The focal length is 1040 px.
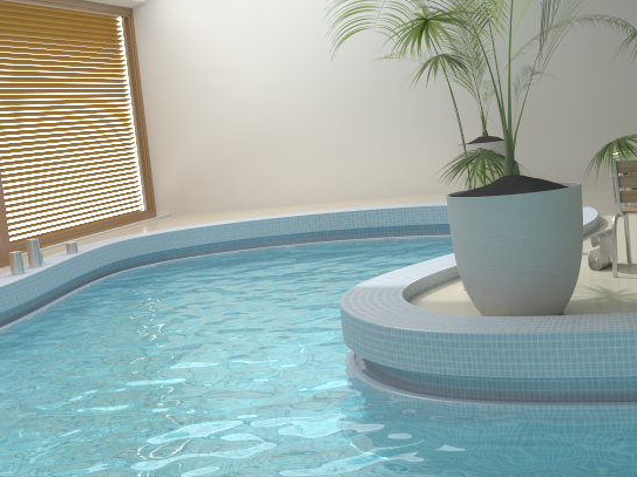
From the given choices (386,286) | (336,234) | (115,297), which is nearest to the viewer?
(386,286)

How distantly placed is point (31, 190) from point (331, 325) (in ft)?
21.2

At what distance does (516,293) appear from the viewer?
518 cm

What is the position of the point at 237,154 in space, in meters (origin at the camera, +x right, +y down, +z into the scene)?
(-1.14, -1.18, 14.56)

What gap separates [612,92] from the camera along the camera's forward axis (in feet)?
43.1

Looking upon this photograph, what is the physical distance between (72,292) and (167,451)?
5.54m

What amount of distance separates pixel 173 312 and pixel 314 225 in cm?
397

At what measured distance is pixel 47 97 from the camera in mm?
12823

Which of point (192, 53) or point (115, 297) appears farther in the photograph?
point (192, 53)

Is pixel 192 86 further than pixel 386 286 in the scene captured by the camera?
Yes

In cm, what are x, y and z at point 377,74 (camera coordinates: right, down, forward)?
(76, -216, 1388)

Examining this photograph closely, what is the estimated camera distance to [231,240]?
469 inches

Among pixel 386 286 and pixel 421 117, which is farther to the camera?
pixel 421 117

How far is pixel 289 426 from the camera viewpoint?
15.5 ft

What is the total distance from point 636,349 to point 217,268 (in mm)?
6381

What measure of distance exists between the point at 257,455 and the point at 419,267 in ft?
9.20

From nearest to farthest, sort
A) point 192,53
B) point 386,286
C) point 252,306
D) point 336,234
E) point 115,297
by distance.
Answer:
1. point 386,286
2. point 252,306
3. point 115,297
4. point 336,234
5. point 192,53

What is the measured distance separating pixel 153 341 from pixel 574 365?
128 inches

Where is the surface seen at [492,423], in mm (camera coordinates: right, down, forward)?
(731, 787, 4503)

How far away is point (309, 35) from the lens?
46.1 ft

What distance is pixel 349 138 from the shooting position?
46.2ft

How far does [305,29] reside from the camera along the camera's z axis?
14.1m

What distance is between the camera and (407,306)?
18.2ft
